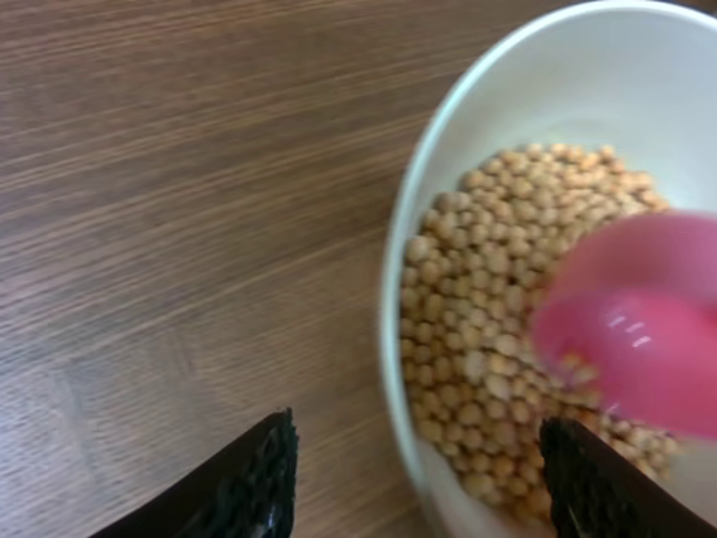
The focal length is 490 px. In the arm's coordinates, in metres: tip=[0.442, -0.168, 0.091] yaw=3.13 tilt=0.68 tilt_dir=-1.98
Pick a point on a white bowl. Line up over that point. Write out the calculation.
White bowl: at (634, 75)
Spot straight below the gripper: (349, 394)
Offset right in the image ~ 0.073 m
Offset up in the image ~ 0.103 m
Image right, in the arm's axes = (cos(yaw), sin(yaw)) = (cos(3.13), sin(3.13)) = (-1.000, 0.012)
Image up, in the arm's axes = (-sin(yaw), cos(yaw)) = (-0.012, -1.000)
Move = offset right * image right + offset up * image up = 0.073 * (-1.000, 0.012) + 0.103 * (-0.012, -1.000) = (-0.074, -0.102) m
New position = tip + move = (0.442, -0.168) + (-0.074, -0.102) = (0.368, -0.270) m
Distance to move = sqrt((-0.074)**2 + (-0.102)**2) = 0.126 m
Lined up before the move (within 0.02 m)? 0.126 >= 0.02, so no
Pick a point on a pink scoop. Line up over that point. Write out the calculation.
Pink scoop: at (690, 307)
Spot straight below the gripper: (349, 394)
Offset right in the image ~ 0.065 m
Offset up in the image ~ 0.028 m
Image right, in the arm's axes = (cos(yaw), sin(yaw)) = (cos(3.13), sin(3.13)) = (-1.000, 0.012)
Image up, in the arm's axes = (-sin(yaw), cos(yaw)) = (-0.012, -1.000)
Move = offset right * image right + offset up * image up = 0.065 * (-1.000, 0.012) + 0.028 * (-0.012, -1.000) = (-0.065, -0.027) m
New position = tip + move = (0.442, -0.168) + (-0.065, -0.027) = (0.377, -0.195) m
Distance to move = sqrt((-0.065)**2 + (-0.027)**2) = 0.070 m
Lined up before the move (within 0.02 m)? 0.070 >= 0.02, so no
